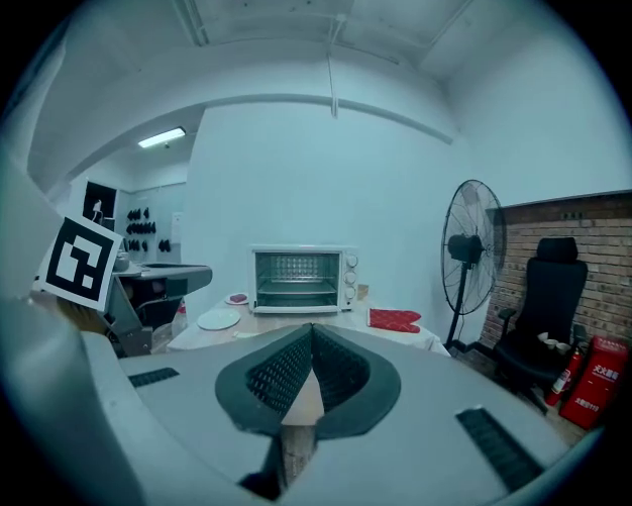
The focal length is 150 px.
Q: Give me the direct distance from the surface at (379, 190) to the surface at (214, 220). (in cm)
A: 108.8cm
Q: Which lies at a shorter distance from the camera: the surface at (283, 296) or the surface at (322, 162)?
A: The surface at (283, 296)
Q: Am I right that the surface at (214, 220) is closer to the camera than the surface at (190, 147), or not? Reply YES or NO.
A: YES
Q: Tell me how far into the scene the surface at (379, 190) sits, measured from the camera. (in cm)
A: 95.0cm
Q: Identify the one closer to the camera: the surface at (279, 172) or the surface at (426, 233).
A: The surface at (279, 172)
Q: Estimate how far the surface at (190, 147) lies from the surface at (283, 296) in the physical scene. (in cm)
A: 344.2cm
